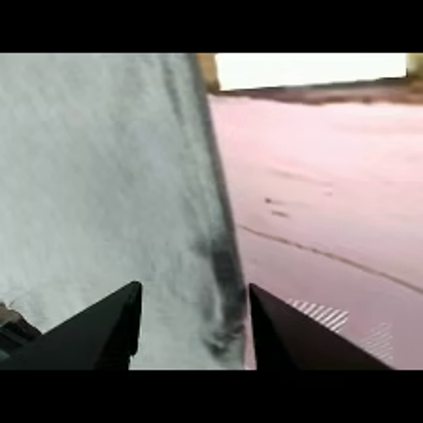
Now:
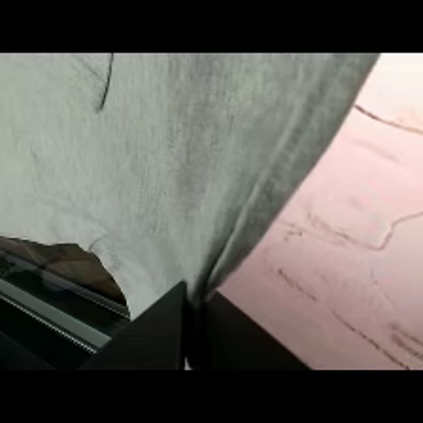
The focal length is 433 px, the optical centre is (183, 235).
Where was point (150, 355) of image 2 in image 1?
on the gripper
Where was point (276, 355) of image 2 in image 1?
on the gripper
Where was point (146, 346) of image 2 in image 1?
on the gripper
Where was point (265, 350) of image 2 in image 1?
on the gripper
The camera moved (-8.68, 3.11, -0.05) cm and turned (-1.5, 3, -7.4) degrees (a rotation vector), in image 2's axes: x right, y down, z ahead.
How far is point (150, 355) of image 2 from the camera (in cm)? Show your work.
Match in image 1: it moves with the camera, so can't triangulate
Estimated depth ≈ 10.4 cm
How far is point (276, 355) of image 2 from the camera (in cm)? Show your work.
Match in image 1: it moves with the camera, so can't triangulate
Estimated depth ≈ 10.5 cm
